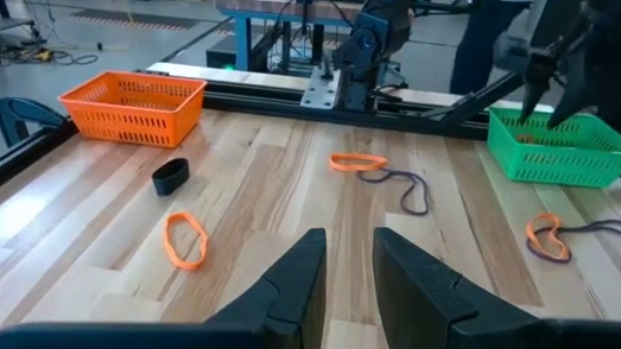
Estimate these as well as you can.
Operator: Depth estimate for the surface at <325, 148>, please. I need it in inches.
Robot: In this image, the depth of the surface at <325, 148> is roughly 20.4 in.
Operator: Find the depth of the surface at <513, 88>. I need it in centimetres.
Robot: The estimated depth of the surface at <513, 88> from the camera is 51.9 cm.
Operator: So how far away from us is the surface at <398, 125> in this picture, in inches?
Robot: The camera sees the surface at <398, 125> at a depth of 22.6 in.
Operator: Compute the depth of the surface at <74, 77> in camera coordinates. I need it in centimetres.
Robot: The range from the camera to the surface at <74, 77> is 301.8 cm.
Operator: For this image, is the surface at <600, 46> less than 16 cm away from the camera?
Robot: nope
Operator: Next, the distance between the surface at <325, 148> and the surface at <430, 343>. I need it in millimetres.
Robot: The real-world distance between the surface at <325, 148> and the surface at <430, 343> is approximately 458 mm.
